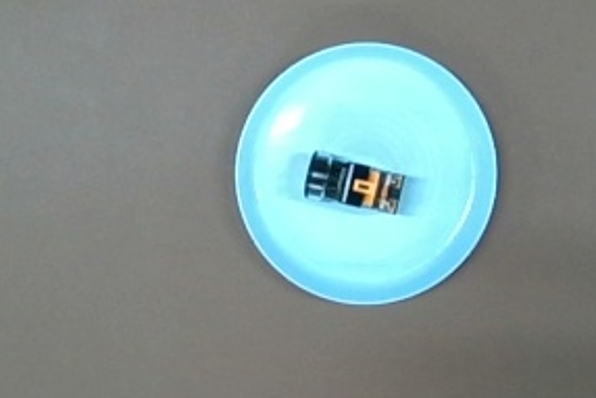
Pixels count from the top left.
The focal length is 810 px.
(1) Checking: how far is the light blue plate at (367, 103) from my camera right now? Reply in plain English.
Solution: The light blue plate at (367, 103) has a depth from the camera of 22.9 inches.
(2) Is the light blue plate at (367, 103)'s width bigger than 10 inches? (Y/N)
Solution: N.
